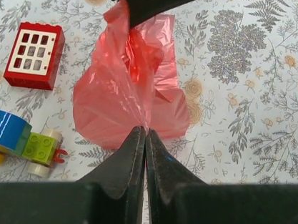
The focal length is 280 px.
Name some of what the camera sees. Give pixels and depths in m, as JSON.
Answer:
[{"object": "trash bag", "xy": [129, 94], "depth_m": 0.169}, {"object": "blue-green toy car", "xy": [7, 137], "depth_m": 0.275}]

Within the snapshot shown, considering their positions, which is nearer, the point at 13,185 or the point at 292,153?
the point at 13,185

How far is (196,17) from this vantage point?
0.500 m

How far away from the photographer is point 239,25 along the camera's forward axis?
1.650 ft

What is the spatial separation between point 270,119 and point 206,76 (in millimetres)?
122

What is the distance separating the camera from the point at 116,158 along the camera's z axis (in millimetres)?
99

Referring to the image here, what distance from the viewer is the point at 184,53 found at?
470 mm

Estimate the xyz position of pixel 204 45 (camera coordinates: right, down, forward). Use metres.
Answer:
(0.096, -0.115, 0.480)

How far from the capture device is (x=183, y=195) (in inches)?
1.34

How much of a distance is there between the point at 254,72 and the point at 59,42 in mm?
323

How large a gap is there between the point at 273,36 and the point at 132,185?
1.666 ft

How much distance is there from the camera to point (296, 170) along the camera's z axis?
16.43 inches

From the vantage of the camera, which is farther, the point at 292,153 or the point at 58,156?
the point at 292,153

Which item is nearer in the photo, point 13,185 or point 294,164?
point 13,185

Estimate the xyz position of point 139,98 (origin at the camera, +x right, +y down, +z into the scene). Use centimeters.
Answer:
(-0.6, -0.8, 16.9)

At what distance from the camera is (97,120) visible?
0.637ft

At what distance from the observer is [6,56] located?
0.437 m

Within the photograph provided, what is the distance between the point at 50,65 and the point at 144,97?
281 mm
